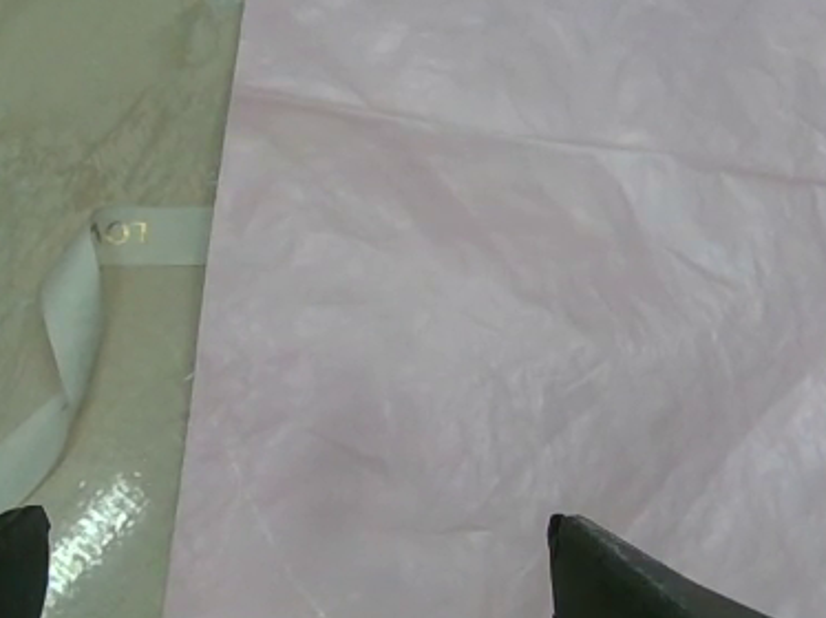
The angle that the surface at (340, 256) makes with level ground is 1 deg.
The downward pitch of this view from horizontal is 76 deg.
